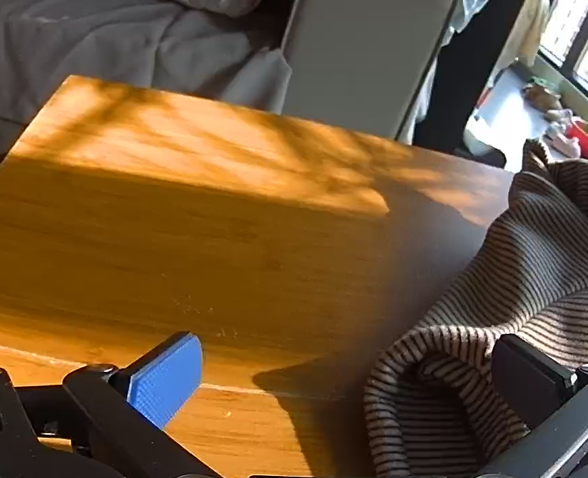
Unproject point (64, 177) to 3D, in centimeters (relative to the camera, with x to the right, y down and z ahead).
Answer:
(-14.1, -3.6, 29.0)

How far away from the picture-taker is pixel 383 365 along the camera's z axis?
0.691ft

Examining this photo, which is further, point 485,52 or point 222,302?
point 485,52

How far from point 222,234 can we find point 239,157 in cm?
8.8

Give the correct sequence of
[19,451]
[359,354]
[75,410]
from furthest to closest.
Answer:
[359,354] > [75,410] > [19,451]

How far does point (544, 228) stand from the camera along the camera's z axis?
27.2cm

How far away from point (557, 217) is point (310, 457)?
0.199m

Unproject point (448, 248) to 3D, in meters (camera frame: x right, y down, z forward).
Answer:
(0.107, 0.007, 0.344)

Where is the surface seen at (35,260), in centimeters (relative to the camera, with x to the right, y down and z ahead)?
(-13.1, 1.2, 23.5)

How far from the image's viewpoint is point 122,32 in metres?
0.734

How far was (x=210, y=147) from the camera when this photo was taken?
360mm

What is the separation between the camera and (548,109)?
2.783 metres

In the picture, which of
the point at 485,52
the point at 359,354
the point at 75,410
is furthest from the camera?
the point at 485,52

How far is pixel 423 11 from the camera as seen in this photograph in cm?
71.9

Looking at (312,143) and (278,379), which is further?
(312,143)

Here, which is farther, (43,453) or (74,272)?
(74,272)

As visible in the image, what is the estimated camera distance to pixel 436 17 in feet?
2.374

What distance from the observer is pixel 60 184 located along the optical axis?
283mm

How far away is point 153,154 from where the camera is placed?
0.334 m

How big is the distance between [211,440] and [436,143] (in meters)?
1.401

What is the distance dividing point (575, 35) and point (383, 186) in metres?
3.586

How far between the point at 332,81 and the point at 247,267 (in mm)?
586

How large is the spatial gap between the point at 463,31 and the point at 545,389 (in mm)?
1329
